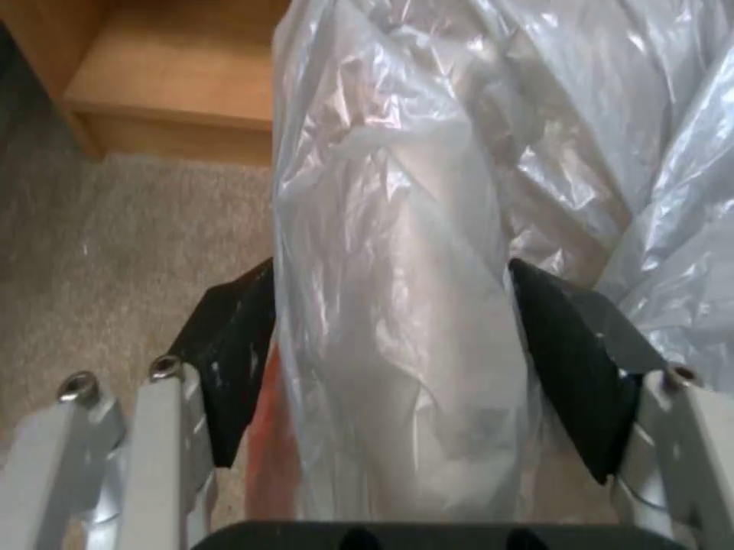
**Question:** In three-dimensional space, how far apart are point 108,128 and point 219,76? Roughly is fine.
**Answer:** About 13 centimeters.

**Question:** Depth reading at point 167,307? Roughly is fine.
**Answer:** About 37 centimeters.

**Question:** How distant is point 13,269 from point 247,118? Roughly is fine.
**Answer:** About 27 centimeters.

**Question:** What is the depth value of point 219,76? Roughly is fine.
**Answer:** About 39 centimeters.

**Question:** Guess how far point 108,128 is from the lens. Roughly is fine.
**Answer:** About 40 centimeters.

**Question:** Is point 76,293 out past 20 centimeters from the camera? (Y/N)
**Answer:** Y.

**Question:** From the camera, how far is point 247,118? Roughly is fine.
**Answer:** About 37 centimeters.

